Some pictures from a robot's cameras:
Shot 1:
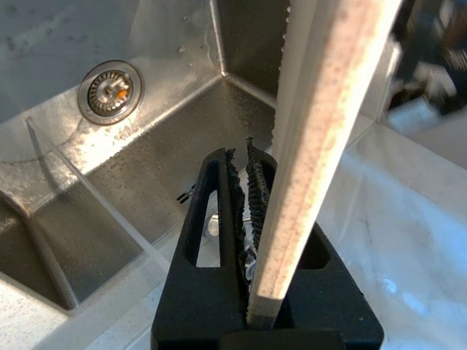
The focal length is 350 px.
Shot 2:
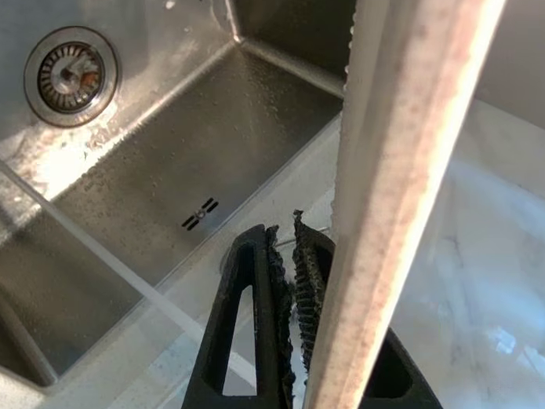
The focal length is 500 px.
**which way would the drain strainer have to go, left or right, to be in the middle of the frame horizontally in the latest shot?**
right

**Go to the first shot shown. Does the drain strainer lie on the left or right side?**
left

